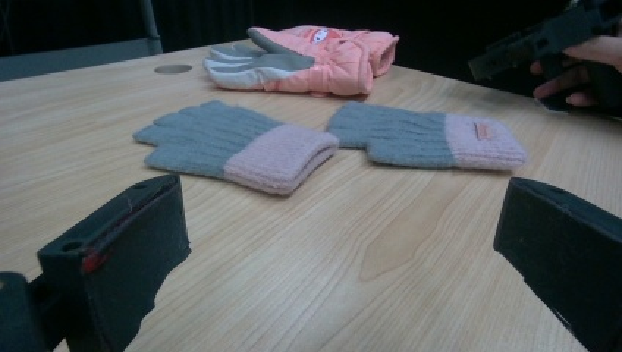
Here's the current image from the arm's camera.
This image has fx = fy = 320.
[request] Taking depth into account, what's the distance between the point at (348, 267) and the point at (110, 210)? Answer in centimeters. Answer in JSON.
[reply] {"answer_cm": 12.2}
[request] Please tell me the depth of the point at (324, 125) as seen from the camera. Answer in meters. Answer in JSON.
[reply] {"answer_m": 0.306}
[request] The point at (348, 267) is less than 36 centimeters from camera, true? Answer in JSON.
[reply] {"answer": true}
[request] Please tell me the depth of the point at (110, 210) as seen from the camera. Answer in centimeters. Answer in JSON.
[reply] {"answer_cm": 6.8}
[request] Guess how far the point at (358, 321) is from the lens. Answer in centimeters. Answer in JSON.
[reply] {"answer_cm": 14.0}
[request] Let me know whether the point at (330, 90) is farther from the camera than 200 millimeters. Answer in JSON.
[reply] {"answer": true}
